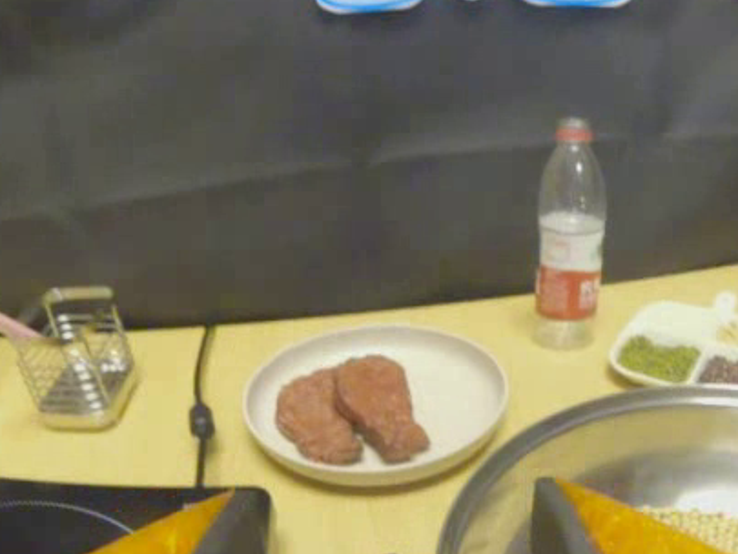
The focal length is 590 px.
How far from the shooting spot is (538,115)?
0.600m

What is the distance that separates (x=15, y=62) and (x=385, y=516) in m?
0.598

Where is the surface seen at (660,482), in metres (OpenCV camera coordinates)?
(0.174, 0.143, 0.301)

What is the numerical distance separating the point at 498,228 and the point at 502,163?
8.6 cm

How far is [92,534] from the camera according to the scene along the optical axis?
0.270 metres

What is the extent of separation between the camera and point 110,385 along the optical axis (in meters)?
0.488

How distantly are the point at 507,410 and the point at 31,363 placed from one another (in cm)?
42.0

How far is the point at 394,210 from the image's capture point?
0.629 m

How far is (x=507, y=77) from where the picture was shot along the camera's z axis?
1.904ft

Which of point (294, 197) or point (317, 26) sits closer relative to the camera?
point (317, 26)

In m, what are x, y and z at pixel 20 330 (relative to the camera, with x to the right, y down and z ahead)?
(-0.298, 0.057, 0.435)

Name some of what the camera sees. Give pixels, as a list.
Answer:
- wire basket (77,361)
- water bottle (571,237)

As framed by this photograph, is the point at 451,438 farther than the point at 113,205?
No

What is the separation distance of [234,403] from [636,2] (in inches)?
25.79

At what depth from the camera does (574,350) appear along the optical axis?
52.5 cm

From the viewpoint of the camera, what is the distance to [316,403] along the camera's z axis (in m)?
0.465

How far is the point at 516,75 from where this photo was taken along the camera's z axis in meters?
0.580
